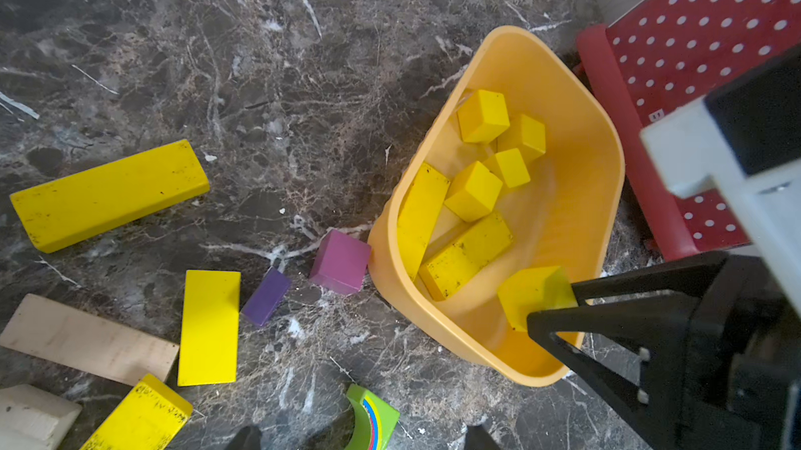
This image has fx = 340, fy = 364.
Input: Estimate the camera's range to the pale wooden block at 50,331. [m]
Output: 0.167 metres
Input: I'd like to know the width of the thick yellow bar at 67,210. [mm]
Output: 32 millimetres
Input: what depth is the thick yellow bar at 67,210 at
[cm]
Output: 17.8 centimetres
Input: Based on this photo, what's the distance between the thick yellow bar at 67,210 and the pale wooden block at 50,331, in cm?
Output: 5.9 centimetres
